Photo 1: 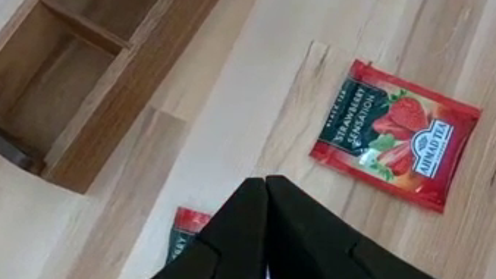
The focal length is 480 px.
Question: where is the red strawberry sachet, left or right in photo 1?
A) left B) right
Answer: B) right

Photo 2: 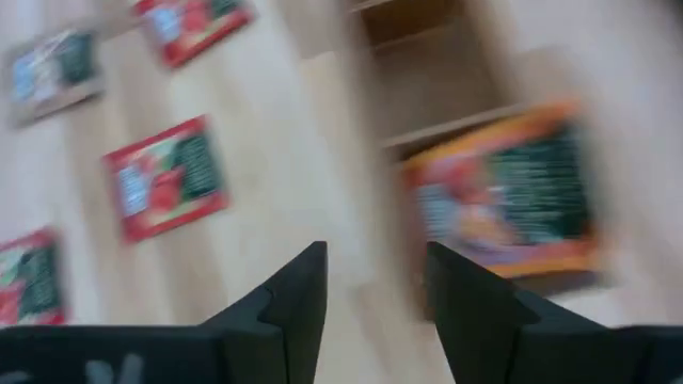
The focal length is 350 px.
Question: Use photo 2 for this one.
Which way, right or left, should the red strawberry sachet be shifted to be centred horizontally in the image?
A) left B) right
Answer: B) right

